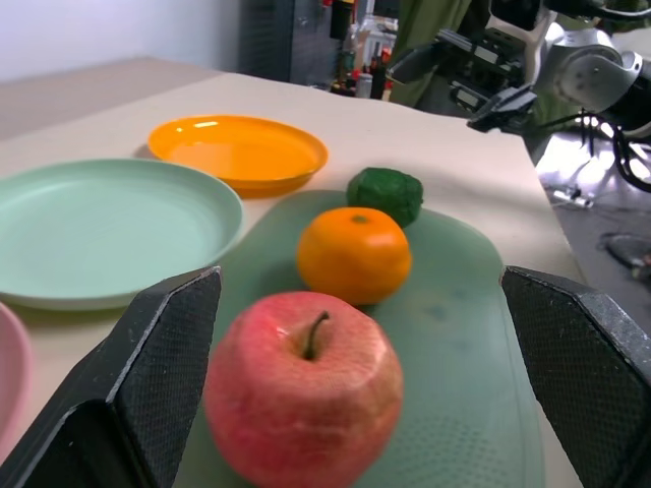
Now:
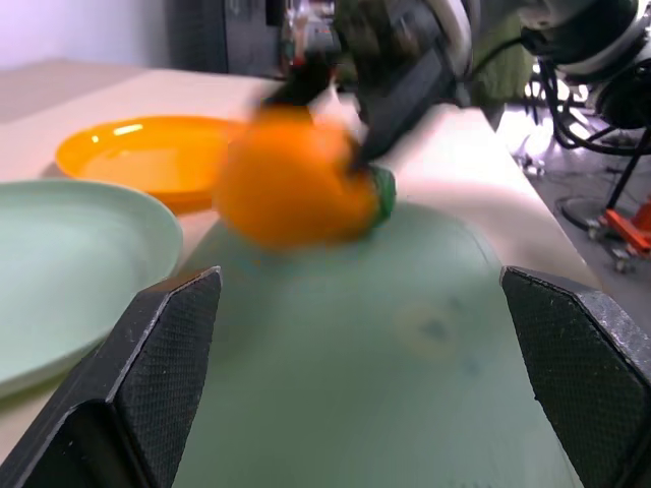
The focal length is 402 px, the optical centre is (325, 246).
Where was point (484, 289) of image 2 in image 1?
[487, 289]
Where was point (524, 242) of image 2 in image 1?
[533, 257]
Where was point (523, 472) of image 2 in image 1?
[487, 419]
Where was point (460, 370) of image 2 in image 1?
[453, 345]
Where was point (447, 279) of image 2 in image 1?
[457, 277]
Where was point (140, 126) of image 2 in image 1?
[216, 123]
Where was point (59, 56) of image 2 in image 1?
[146, 53]
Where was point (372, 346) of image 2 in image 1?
[385, 317]
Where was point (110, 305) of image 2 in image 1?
[187, 260]
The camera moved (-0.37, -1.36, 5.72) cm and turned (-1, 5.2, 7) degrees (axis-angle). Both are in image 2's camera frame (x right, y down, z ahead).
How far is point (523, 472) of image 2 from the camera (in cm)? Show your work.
Same point in image 1: (487, 419)
Lens distortion: small
Without the rotation = (487, 419) rotated by (1, -5.2, -7) degrees = (464, 387)
Parallax in y = 387 - 472 = -85 px
Pixels from centre = 387 - 246 = 141 px
Depth = (focal length * move down - pixels from centre * move ahead) / parallax = (402 * (-1.36) - 141 * 5.72) / (-85) = (-546.72 - 806.52) / (-85) = -1353.24 / (-85) = 15.9 cm
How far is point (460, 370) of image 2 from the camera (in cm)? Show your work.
Same point in image 1: (453, 345)
Lens distortion: small
Without the rotation = (453, 345) rotated by (1, -5.2, -7) degrees = (424, 322)
Parallax in y = 322 - 370 = -48 px
Pixels from centre = 322 - 246 = 76 px
Depth = (focal length * move down - pixels from centre * move ahead) / parallax = (402 * (-1.36) - 76 * 5.72) / (-48) = (-546.72 - 434.72) / (-48) = -981.44 / (-48) = 20.4 cm
